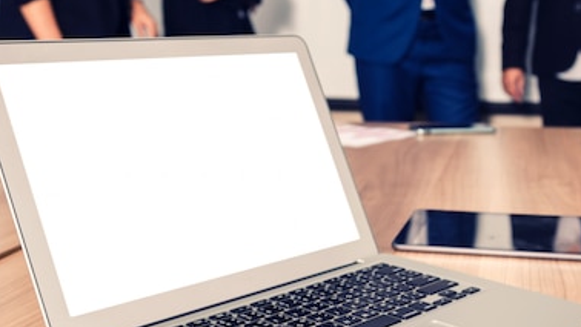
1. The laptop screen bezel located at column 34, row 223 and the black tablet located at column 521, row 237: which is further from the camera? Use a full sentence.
Of the laptop screen bezel located at column 34, row 223 and the black tablet located at column 521, row 237, the one farther from the camera is the black tablet.
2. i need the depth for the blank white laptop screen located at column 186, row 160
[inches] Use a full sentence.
The blank white laptop screen located at column 186, row 160 has a depth from the camera of 37.6 inches.
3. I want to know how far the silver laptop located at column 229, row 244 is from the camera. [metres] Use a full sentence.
The silver laptop located at column 229, row 244 lies at roughly 0.939 metres from the camera.
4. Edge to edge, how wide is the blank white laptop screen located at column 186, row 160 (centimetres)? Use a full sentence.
The blank white laptop screen located at column 186, row 160 is roughly 26.0 centimetres across.
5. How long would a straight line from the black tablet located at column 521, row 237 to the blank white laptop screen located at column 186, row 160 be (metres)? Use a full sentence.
Between the black tablet located at column 521, row 237 and the blank white laptop screen located at column 186, row 160, the distance is 0.353 metres.
